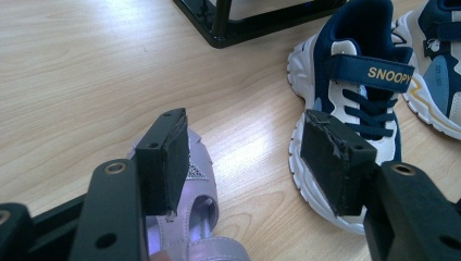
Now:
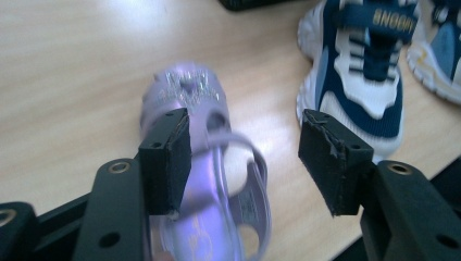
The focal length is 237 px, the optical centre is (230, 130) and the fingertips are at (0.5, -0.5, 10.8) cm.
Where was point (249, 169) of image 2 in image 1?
out of view
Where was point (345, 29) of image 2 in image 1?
[337, 84]
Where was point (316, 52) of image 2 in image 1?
[308, 94]
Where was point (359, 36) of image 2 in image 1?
[353, 91]
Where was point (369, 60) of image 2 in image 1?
[364, 116]
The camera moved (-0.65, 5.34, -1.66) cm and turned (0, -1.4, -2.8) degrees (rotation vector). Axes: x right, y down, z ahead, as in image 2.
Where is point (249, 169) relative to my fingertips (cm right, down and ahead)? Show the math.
In image 1: out of view, so can't triangulate
Estimated depth ~ 14.2 cm
Right of the camera = (x - centre x) * depth / focal length = (249 - 230) * 14.2 / 237 = 1.1 cm
Down from the camera = (y - centre y) * depth / focal length = (169 - 130) * 14.2 / 237 = 2.3 cm
From the fingertips = (right, down, depth) - fingertips = (1.1, 2.3, 14.2) - (0.5, -0.5, 10.8) = (0.6, 2.8, 3.4) cm
Would closing now pinch that exact spot? no
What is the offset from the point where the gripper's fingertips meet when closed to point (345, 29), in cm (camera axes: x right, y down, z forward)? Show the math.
In image 1: (337, 84)
Lens distortion: small
Corrected for the turn = (337, 84) rotated by (0, 1.4, 2.8) degrees = (346, 89)
Shift in y = 89 - 29 = 60 px
Pixels from centre = 89 - 130 = -41 px
Depth = (focal length * move down - pixels from centre * move ahead) / shift = (237 * 5.34 - (-41) * (-1.66)) / 60 = (1265.58 - 68.06) / 60 = 1197.52 / 60 = 20.0 cm
Right of the camera = (x - centre x) * depth / focal length = (345 - 230) * 20.0 / 237 = 9.7 cm
Down from the camera = (y - centre y) * depth / focal length = (29 - 130) * 20.0 / 237 = -8.5 cm
From the fingertips = (right, down, depth) - fingertips = (9.7, -8.5, 20.0) - (0.5, -0.5, 10.8) = (9.2, -8.0, 9.2) cm
Would closing now pinch that exact spot? no
